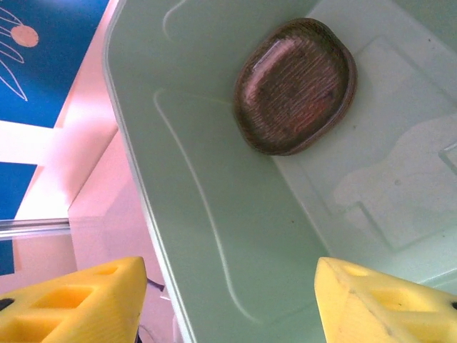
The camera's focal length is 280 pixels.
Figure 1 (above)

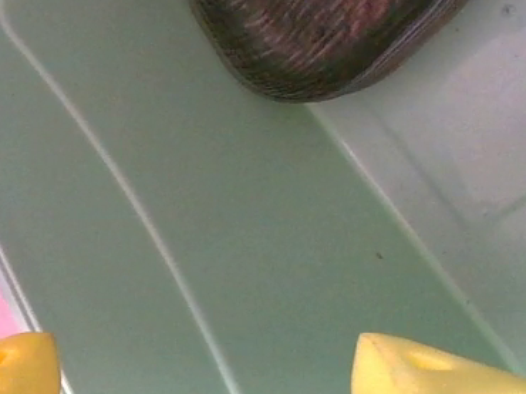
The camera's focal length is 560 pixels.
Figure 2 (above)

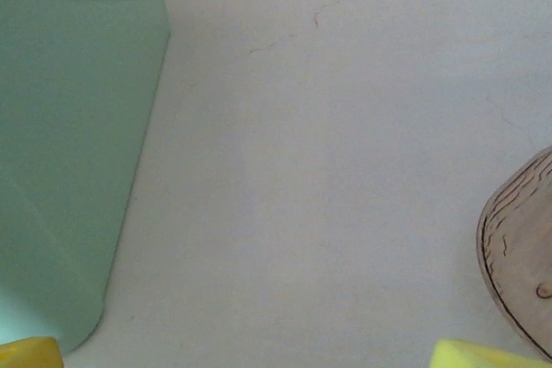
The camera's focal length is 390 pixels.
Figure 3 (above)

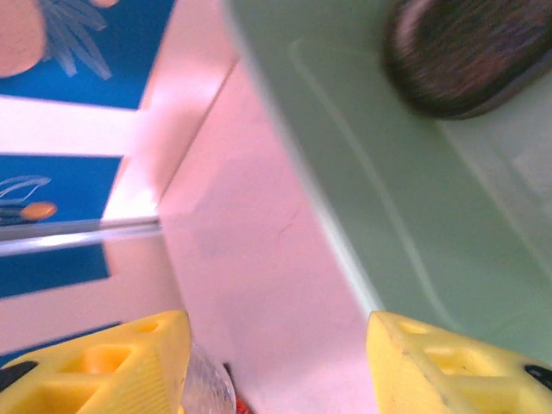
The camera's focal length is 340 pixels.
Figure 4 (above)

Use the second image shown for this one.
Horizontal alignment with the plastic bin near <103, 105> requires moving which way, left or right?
left

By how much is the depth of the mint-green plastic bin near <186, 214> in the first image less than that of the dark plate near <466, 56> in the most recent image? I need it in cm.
6.8 cm

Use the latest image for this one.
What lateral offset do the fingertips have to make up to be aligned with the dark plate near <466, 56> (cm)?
right: 16.3 cm

